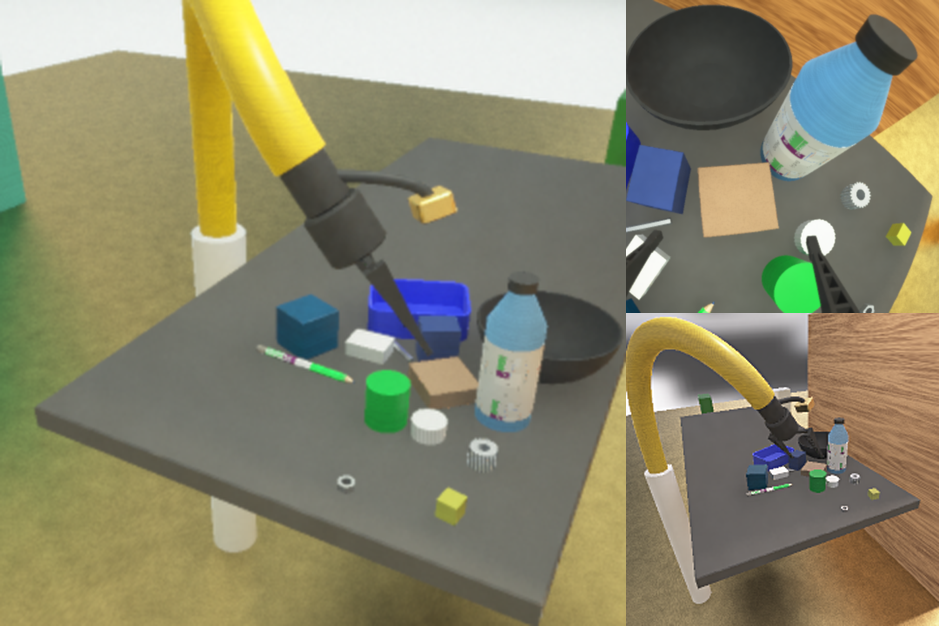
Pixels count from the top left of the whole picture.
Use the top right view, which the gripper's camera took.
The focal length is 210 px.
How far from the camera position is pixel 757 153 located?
228 mm

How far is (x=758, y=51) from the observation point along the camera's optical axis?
0.789 feet

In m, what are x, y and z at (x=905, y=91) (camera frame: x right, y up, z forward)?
(0.353, 0.183, 0.521)

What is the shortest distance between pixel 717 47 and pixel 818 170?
0.662ft

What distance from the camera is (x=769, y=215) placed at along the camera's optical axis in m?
0.189

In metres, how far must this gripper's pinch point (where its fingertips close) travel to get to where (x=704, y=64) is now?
0.214

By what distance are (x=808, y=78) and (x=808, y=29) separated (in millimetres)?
534

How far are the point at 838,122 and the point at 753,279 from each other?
0.168 meters

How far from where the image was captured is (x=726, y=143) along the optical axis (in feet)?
0.726

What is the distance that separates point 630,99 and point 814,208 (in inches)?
9.82

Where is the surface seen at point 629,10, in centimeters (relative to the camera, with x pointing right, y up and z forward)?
(-26.3, 26.4, 24.4)

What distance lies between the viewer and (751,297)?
179mm

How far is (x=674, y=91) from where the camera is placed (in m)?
0.217

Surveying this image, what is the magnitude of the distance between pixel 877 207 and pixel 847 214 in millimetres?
48

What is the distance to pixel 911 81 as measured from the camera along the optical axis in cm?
48.6

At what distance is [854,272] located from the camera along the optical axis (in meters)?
0.217

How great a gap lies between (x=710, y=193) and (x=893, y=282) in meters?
0.258

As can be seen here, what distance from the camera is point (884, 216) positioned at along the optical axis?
0.251 meters

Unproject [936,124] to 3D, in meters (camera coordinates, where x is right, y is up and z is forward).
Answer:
(1.318, 0.263, 1.480)
